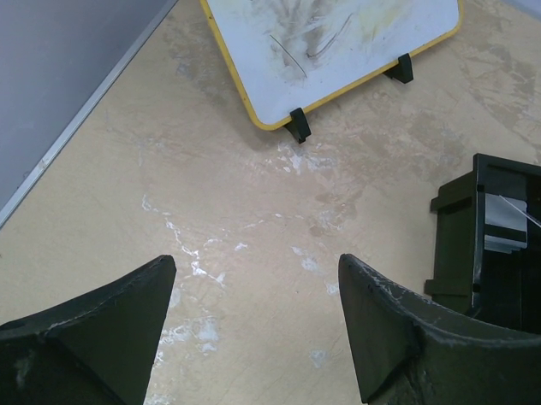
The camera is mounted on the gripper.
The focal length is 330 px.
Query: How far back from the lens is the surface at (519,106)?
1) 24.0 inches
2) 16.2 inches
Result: 2
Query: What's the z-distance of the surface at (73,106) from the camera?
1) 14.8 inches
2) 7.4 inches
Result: 1
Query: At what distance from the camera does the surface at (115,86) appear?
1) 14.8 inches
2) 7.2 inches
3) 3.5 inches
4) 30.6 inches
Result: 1
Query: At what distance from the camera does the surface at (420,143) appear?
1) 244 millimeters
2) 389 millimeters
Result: 2
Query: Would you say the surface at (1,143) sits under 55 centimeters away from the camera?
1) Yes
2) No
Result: 1
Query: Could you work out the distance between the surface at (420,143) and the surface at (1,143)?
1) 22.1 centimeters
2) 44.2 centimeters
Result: 2
